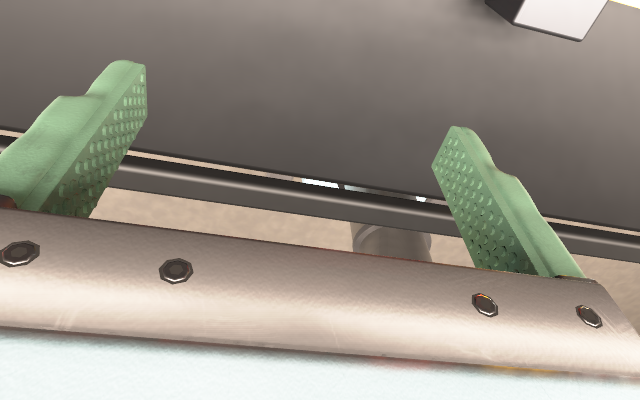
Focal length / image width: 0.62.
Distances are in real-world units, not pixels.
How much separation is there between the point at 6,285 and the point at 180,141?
17.53 inches

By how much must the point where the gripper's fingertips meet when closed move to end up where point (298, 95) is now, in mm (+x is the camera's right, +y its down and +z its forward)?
(-18, -85, 290)

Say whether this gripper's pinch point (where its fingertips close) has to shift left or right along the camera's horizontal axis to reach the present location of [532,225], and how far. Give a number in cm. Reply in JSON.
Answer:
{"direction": "right", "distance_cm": 6.5}

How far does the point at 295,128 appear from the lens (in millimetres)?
467

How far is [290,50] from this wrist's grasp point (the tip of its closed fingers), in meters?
0.29

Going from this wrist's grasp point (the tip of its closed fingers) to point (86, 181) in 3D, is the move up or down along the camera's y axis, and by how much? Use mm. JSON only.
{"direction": "down", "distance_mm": 25}

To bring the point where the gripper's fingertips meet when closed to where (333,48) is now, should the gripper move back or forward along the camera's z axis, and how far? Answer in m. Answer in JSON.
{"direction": "forward", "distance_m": 0.258}

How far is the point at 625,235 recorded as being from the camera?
0.60 meters

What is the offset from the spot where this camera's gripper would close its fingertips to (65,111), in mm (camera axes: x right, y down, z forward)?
(-59, 7, -48)

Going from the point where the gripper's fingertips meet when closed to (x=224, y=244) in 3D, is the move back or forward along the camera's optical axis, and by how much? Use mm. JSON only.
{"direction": "back", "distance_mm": 85}

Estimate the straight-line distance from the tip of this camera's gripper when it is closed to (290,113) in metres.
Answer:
0.31

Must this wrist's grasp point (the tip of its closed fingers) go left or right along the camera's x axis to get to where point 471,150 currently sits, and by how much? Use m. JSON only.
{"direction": "right", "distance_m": 0.059}

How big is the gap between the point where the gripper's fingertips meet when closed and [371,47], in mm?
294

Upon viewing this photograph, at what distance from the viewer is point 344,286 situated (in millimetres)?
64

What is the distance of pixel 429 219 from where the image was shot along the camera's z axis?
1.750ft

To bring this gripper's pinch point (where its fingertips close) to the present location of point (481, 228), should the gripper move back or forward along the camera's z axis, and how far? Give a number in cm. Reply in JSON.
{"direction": "back", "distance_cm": 2.7}

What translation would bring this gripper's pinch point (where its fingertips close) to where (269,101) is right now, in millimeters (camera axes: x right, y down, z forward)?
(-50, -79, 293)

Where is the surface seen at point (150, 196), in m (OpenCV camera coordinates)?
(-0.644, -0.013, 1.521)

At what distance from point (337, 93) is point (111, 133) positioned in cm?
35.3

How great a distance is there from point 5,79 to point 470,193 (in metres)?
0.48
